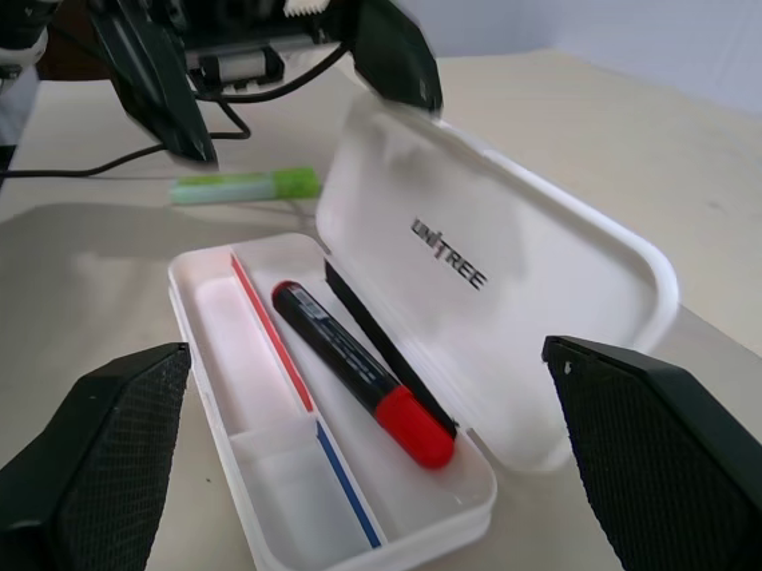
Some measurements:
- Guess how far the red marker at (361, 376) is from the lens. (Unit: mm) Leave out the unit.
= 219
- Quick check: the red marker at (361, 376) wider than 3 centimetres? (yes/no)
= no
